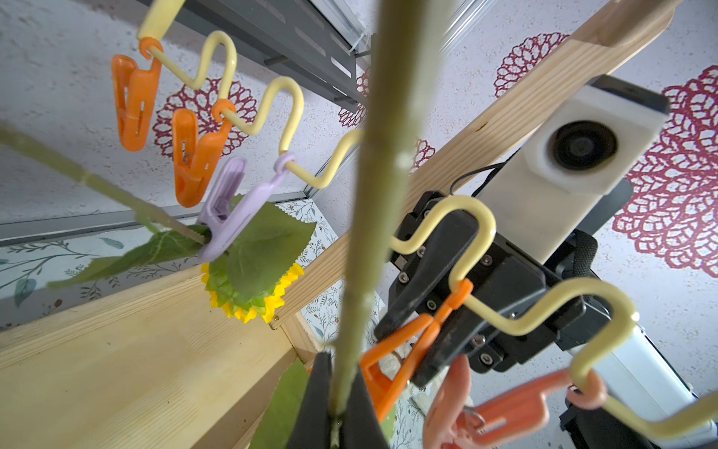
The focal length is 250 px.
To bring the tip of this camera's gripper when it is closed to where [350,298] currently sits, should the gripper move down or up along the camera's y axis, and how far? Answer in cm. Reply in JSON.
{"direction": "up", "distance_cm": 3.6}

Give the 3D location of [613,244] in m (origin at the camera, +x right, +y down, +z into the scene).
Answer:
(0.605, 0.046, 0.555)

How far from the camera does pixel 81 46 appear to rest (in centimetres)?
23.8

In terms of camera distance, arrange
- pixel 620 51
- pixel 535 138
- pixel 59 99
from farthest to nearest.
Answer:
pixel 59 99 > pixel 620 51 > pixel 535 138

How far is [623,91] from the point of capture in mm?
100

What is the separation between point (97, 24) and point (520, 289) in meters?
0.390

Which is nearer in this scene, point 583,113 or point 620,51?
point 583,113

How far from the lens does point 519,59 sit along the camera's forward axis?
580 millimetres

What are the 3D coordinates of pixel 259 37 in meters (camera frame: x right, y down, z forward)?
(-0.072, -0.153, 0.222)

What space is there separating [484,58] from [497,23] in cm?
6.9

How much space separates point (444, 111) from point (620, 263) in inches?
20.24

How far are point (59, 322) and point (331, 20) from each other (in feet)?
1.514

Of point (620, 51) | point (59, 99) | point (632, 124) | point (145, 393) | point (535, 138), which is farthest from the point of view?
point (145, 393)

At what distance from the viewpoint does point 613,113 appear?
99mm

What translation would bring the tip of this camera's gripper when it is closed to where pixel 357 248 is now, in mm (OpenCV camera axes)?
(3, -46, -49)

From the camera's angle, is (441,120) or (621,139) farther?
(441,120)

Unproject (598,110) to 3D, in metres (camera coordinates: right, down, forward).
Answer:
(0.104, -0.042, 0.102)

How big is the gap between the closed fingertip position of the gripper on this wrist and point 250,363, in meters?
0.371

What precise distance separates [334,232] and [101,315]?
1.931 feet

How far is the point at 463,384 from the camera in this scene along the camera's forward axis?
0.323 ft

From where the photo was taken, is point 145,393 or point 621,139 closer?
point 621,139

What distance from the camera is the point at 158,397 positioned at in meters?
0.301

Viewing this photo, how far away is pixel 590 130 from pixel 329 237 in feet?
2.263

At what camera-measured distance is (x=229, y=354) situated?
384mm

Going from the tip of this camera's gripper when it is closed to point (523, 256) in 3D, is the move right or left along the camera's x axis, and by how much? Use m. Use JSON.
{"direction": "right", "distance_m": 0.099}

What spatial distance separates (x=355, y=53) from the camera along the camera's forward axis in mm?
431

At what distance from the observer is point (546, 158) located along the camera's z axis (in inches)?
4.73
